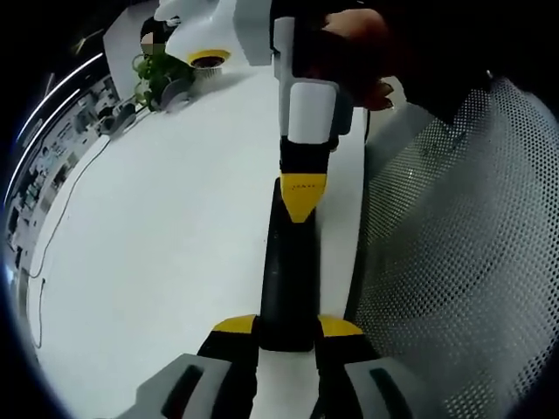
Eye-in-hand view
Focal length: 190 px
Prompt: the depth at the spot at pixel (221, 230)? Measure in centimeters. Tell me briefly.
Response: Roughly 16.3 cm from the viewpoint.

Prompt: the spot at pixel (245, 69) further from lens than the spot at pixel (198, 299)
Response: yes

Prompt: Give the depth of the spot at pixel (334, 230) relative to the camera. Measure in centimeters. Tell me briefly.
Response: Depth: 16.1 cm.

